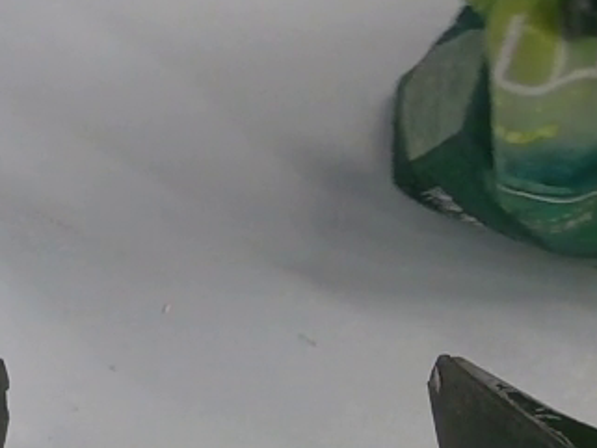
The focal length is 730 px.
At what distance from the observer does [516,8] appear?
0.708 ft

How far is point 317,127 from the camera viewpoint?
0.41m

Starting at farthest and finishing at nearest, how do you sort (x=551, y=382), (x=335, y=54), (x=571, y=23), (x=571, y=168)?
1. (x=335, y=54)
2. (x=551, y=382)
3. (x=571, y=168)
4. (x=571, y=23)

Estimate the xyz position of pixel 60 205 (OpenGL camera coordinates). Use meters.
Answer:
(-0.133, 0.010, -0.396)

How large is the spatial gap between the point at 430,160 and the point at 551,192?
0.08 meters

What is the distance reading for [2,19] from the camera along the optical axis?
44.5 centimetres

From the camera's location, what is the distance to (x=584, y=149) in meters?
0.26

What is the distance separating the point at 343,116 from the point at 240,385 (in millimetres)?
159

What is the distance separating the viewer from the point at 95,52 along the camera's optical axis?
0.43 m

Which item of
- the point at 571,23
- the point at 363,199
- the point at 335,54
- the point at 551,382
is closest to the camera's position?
the point at 571,23

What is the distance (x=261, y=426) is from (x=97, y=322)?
10.1cm

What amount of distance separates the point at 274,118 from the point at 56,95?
0.428 feet

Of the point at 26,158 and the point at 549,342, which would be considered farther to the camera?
the point at 26,158

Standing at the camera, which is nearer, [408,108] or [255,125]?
[408,108]

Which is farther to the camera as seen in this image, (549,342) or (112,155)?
(112,155)

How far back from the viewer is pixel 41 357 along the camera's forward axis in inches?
14.30

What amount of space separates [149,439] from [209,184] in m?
0.14

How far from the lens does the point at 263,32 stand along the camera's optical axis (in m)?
0.43

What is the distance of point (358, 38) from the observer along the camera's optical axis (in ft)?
1.41

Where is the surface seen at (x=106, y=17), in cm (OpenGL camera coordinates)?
(-11.8, 12.6, -44.3)

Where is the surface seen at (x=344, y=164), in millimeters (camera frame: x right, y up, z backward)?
(24, 32, -400)

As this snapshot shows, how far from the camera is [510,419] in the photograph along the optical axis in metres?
0.11

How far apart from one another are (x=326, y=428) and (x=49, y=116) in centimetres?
23.8
